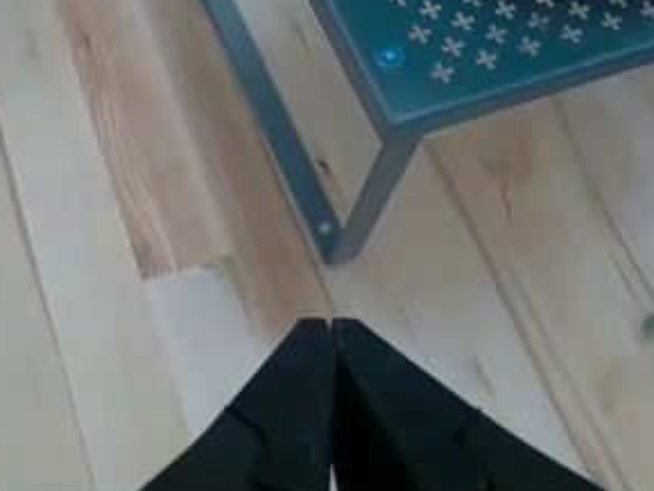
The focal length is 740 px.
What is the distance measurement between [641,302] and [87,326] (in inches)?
10.26

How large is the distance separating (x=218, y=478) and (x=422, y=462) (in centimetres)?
1.8

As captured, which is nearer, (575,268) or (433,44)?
(433,44)

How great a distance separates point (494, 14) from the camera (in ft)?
0.801

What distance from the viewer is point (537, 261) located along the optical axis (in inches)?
14.41

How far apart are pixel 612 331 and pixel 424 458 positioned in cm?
31.7

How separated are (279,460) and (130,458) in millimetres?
261

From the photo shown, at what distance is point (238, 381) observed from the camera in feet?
1.058

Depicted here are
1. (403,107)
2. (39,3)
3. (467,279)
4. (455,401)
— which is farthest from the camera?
(39,3)

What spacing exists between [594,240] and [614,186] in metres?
0.035

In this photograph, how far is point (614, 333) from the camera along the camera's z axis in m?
0.357

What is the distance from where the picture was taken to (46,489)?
29.3 cm

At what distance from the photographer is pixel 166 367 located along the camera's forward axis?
0.320 m

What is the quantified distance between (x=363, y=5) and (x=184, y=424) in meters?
0.186

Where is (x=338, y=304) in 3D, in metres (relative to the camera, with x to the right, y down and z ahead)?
(0.004, 0.027, 0.343)

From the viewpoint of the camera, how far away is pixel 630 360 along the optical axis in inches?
13.89

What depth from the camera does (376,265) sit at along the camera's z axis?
35.3 centimetres

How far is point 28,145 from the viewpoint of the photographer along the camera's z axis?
0.350 m

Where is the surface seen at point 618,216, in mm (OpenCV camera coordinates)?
(146, -15, 383)

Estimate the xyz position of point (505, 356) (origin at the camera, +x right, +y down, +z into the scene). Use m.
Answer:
(0.080, 0.050, 0.345)

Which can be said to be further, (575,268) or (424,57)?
(575,268)

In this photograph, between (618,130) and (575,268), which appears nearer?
(575,268)

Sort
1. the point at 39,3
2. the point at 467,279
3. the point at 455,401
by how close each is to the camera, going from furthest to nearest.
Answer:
the point at 39,3
the point at 467,279
the point at 455,401
